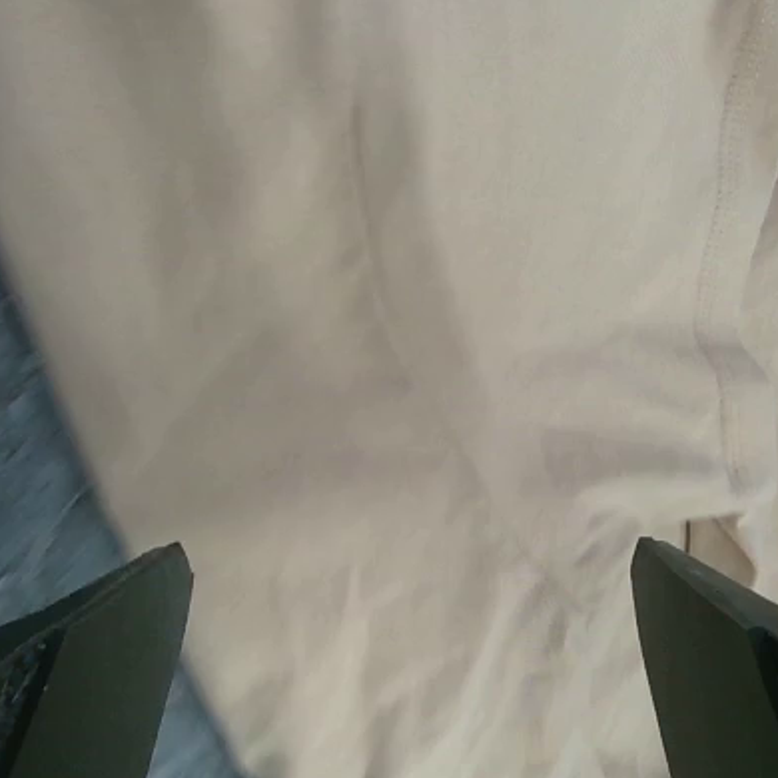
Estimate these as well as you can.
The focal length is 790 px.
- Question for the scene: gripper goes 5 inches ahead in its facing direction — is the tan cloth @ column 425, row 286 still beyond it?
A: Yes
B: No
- B: No
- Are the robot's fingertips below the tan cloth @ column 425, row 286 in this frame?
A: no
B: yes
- B: yes
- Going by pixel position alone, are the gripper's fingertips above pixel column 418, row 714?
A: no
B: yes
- B: yes
